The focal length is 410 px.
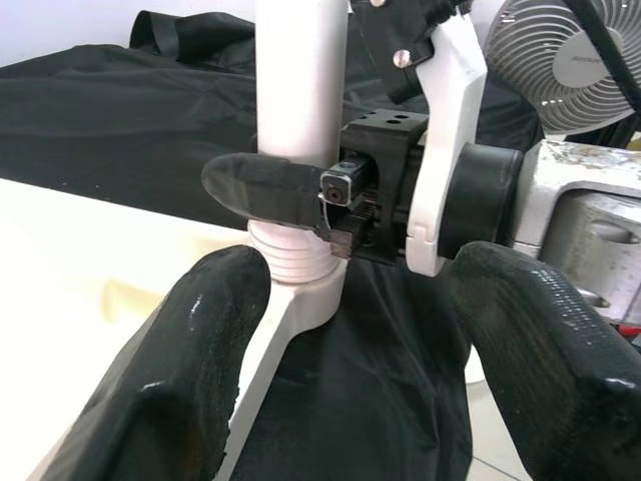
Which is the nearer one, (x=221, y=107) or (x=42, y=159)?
(x=42, y=159)

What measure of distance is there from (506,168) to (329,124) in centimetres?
6.9

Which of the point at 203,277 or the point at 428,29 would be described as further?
the point at 428,29

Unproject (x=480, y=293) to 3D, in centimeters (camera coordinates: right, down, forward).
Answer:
(3.3, 1.1, 8.5)

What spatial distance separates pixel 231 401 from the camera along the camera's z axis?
7.7 cm

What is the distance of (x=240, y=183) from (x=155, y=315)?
99 millimetres

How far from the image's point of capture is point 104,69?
0.481 metres

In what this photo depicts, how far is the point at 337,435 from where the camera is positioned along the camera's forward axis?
6.54 inches

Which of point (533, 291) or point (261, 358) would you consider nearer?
point (533, 291)

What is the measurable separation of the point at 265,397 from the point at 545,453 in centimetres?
13.5

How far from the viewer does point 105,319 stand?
19.3cm

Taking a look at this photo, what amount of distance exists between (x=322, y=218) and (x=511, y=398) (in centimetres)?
9.2

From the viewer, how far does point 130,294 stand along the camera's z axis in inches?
7.91

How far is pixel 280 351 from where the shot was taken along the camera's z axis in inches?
7.36

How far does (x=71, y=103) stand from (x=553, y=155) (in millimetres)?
434

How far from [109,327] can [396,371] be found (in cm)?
13.5

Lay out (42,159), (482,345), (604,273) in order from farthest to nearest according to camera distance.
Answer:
(42,159) → (604,273) → (482,345)

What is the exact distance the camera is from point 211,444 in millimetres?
65

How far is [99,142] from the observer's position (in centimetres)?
34.4

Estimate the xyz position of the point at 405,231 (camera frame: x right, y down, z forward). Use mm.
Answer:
(29, -3, 149)

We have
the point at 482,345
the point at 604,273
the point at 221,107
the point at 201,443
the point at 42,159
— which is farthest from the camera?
the point at 221,107

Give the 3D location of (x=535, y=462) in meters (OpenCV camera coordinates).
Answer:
(0.034, 0.036, 0.066)

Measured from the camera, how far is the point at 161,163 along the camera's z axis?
1.057ft
